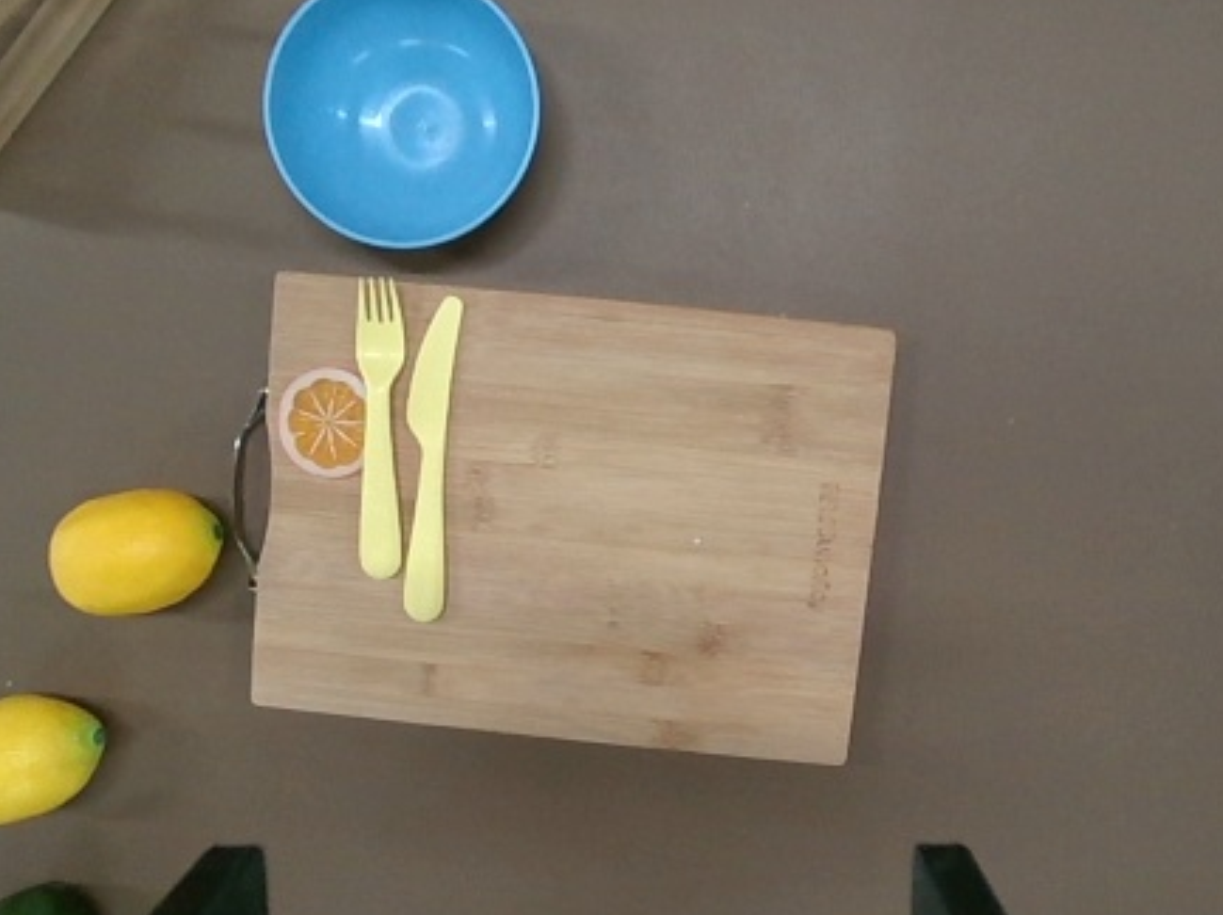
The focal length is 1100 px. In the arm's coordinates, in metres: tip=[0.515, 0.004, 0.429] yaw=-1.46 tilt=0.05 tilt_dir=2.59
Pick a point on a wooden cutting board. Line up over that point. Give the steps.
Wooden cutting board: pixel (662, 473)
Where the gripper would land: (667, 471)
Offset right in the image ≈ -0.003 m
Offset up in the image ≈ -0.001 m
Image right, in the arm's axes = (cos(yaw), sin(yaw)) = (cos(-1.46), sin(-1.46)) = (0.111, -0.994)
Image up, in the arm's axes = (-sin(yaw), cos(yaw)) = (0.994, 0.111)
Move = offset right × image right + offset up × image up = -0.003 × (0.111, -0.994) + (-0.001) × (0.994, 0.111) = (-0.001, 0.003) m
New position = tip + move = (0.515, 0.004) + (-0.001, 0.003) = (0.514, 0.007) m
Length of the move = √((-0.001)² + 0.003²) = 0.003 m
Lined up to begin with (within 0.02 m)? 0.003 < 0.02, so yes
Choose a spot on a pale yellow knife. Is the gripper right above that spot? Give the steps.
Pale yellow knife: pixel (430, 399)
Where the gripper would land: (667, 471)
Offset right in the image ≈ -0.124 m
Offset up in the image ≈ 0.040 m
Image right, in the arm's axes = (cos(yaw), sin(yaw)) = (cos(-1.46), sin(-1.46)) = (0.111, -0.994)
Image up, in the arm's axes = (-sin(yaw), cos(yaw)) = (0.994, 0.111)
Move = offset right × image right + offset up × image up = -0.124 × (0.111, -0.994) + 0.040 × (0.994, 0.111) = (0.026, 0.128) m
New position = tip + move = (0.515, 0.004) + (0.026, 0.128) = (0.541, 0.132) m
Length of the move = √(0.026² + 0.128²) = 0.131 m
Lined up (within 0.02 m)? 0.131 ≥ 0.02, so no
